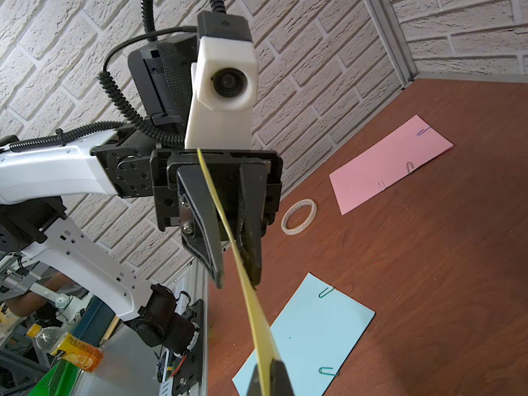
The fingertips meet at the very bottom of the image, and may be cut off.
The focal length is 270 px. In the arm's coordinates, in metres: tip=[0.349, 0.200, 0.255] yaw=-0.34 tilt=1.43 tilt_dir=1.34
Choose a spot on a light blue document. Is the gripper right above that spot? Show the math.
Light blue document: pixel (321, 322)
Going straight down, the gripper lands: below the image
Gap right in the image ≈ -0.097 m
Gap up in the image ≈ 0.195 m
Image right, in the arm's axes = (cos(yaw), sin(yaw)) = (cos(-0.34), sin(-0.34)) = (0.943, -0.333)
Image up, in the arm's axes = (-sin(yaw), cos(yaw)) = (0.333, 0.943)
Move = gap right * image right + gap up * image up = -0.097 * (0.943, -0.333) + 0.195 * (0.333, 0.943) = (-0.027, 0.216) m
Target = tip + move = (0.349, 0.200) + (-0.027, 0.216) = (0.322, 0.416) m
Distance to move = sqrt((-0.027)^2 + 0.216^2) = 0.218 m
Lined up (within 0.02 m)? 0.218 >= 0.02, so no
